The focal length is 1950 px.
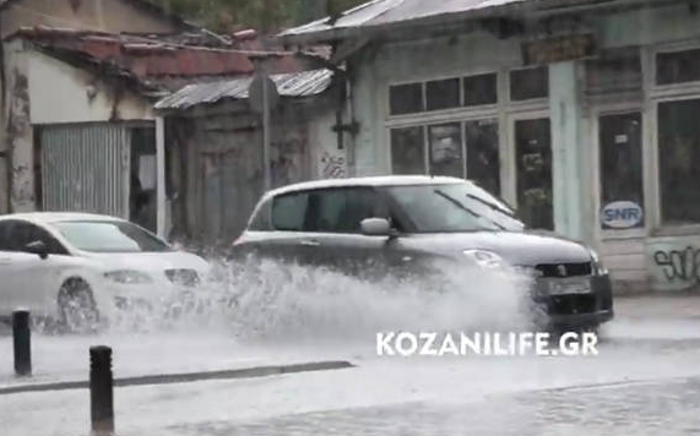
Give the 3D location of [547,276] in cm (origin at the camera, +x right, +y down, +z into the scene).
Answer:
(185, 54, 1826)

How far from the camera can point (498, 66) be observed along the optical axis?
29.4 m

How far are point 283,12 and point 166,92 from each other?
22985 millimetres

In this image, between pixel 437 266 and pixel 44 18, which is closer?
pixel 437 266

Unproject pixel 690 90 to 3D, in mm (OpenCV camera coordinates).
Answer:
(4655, -1750, 26678)

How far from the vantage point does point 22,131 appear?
36.1m

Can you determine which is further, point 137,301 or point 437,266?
point 137,301

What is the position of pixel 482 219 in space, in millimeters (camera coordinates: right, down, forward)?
(1331, 18, 19633)

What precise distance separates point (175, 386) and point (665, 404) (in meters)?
4.65

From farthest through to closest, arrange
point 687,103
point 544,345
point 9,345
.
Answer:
point 687,103 > point 9,345 > point 544,345

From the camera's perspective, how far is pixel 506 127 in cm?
2924

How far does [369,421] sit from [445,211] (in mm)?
6924

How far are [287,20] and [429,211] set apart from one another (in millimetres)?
38374

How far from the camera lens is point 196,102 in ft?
108

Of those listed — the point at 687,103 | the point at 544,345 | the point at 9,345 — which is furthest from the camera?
the point at 687,103

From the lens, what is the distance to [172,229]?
3377 centimetres

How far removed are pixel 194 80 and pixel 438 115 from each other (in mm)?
7090

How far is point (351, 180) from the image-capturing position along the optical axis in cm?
2055

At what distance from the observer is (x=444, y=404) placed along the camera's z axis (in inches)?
545

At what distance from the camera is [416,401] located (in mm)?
14223

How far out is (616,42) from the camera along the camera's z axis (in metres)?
27.6

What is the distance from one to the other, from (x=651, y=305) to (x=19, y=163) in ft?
50.5

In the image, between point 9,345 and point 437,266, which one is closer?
point 437,266
